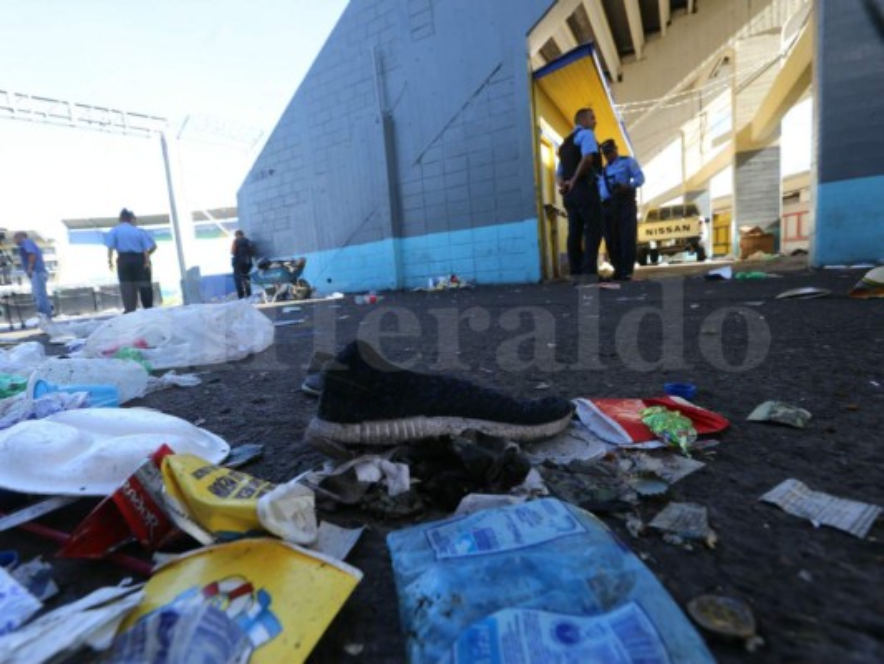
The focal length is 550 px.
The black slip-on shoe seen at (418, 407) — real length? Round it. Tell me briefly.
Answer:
It's 0.24 m long.
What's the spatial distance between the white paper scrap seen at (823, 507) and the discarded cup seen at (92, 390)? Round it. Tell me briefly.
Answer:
The distance is about 0.89 m.
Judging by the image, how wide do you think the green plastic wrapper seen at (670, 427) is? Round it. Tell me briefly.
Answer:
roughly 0.03 m
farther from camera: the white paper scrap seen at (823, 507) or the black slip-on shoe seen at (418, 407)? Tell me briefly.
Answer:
The more distant is the black slip-on shoe.
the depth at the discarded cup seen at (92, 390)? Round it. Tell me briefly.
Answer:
Roughly 0.81 m from the viewpoint.
